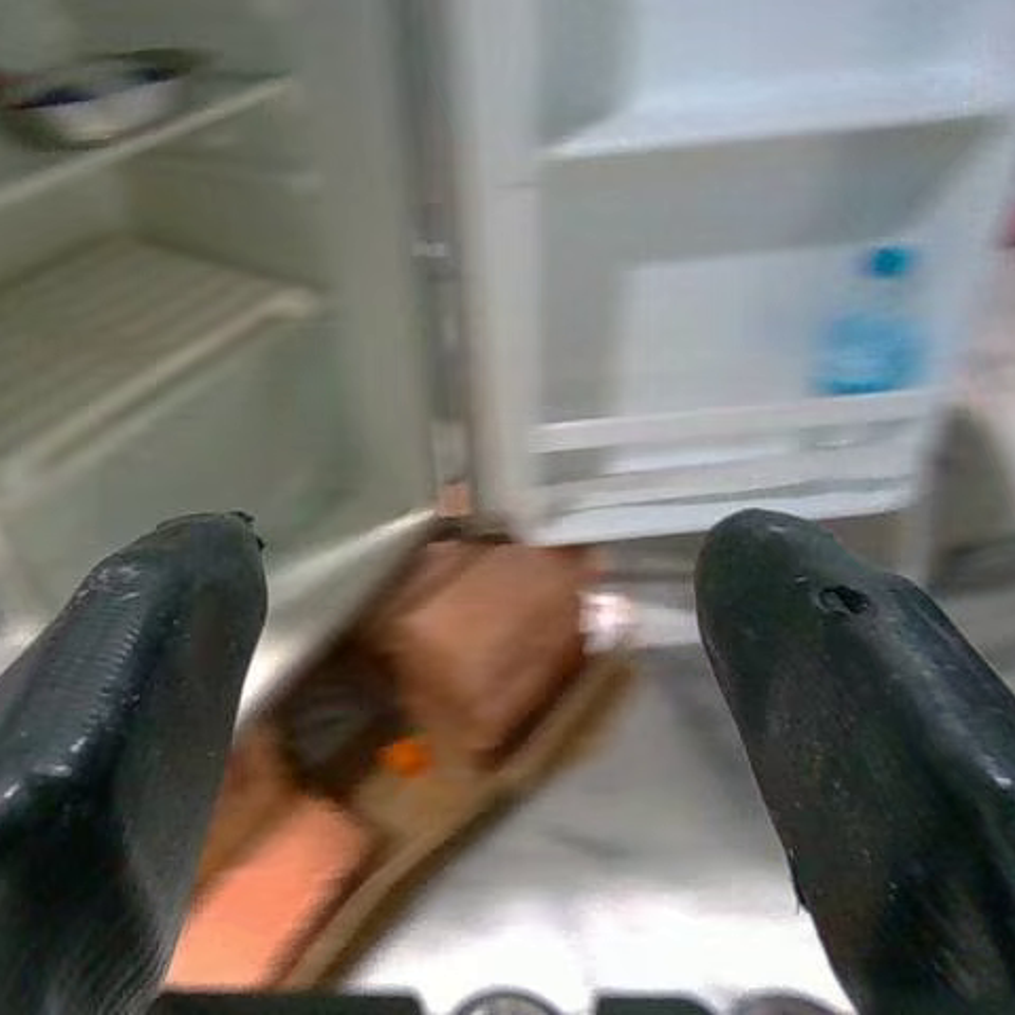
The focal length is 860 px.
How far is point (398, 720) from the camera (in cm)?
97.1
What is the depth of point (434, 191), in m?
0.656
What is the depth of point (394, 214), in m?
0.693
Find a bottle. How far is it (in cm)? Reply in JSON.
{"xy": [872, 349], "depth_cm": 69.4}
